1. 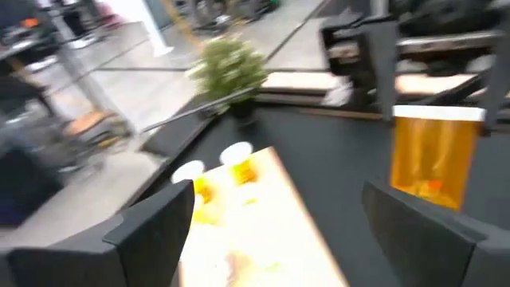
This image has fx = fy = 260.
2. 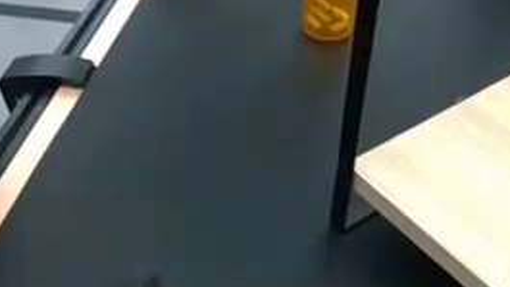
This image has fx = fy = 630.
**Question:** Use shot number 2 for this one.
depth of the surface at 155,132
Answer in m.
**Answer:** 0.40 meters

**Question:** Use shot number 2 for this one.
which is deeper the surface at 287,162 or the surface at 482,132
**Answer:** The surface at 287,162

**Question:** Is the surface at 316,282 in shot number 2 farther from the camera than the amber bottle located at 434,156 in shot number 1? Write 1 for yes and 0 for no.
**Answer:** 1

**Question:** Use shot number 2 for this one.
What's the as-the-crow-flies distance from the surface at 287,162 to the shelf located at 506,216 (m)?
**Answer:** 0.14 meters

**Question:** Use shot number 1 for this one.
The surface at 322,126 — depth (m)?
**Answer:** 0.61 meters

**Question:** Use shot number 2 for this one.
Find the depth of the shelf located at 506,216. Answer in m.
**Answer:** 0.28 meters

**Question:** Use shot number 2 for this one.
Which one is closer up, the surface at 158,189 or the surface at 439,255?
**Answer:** The surface at 439,255

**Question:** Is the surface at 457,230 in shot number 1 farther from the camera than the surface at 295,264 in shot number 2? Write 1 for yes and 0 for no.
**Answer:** 0

